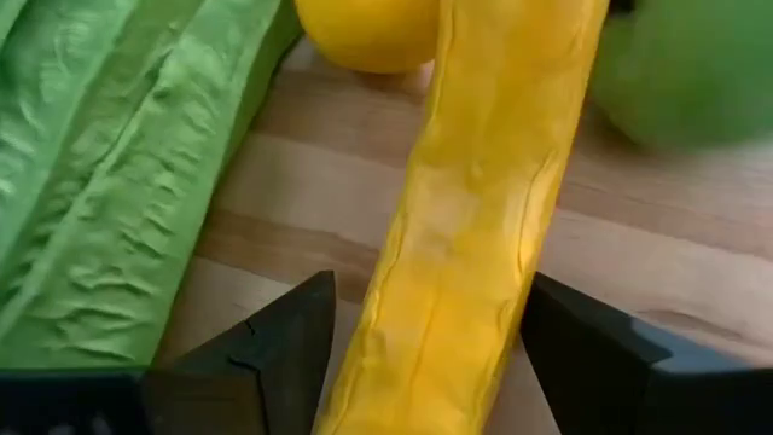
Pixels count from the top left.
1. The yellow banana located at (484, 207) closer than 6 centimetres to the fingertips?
yep
